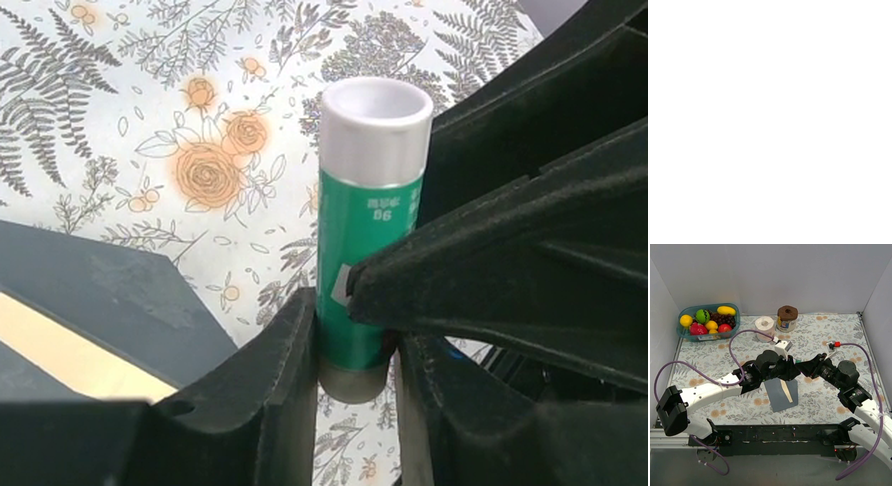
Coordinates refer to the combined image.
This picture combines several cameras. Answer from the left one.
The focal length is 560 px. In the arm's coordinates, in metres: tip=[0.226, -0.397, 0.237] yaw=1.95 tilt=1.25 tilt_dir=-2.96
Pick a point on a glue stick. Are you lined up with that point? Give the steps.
Glue stick: at (372, 220)
Spot straight below the gripper: (358, 306)
Gap right in the image ≈ -0.025 m, after correcting for the viewing angle (in raw pixels, the point is right of the landing spot)
Gap up in the image ≈ 0.005 m
Image right, in the arm's axes = (cos(yaw), sin(yaw)) = (cos(1.95), sin(1.95)) = (-0.370, 0.929)
Image up, in the arm's axes = (-sin(yaw), cos(yaw)) = (-0.929, -0.370)
Move = gap right × image right + gap up × image up = -0.025 × (-0.370, 0.929) + 0.005 × (-0.929, -0.370) = (0.005, -0.025) m
Target = tip + move = (0.226, -0.397) + (0.005, -0.025) = (0.231, -0.422) m
Distance to move = √(0.005² + (-0.025)²) = 0.025 m
Lined up (within 0.02 m)? 0.025 ≥ 0.02, so no
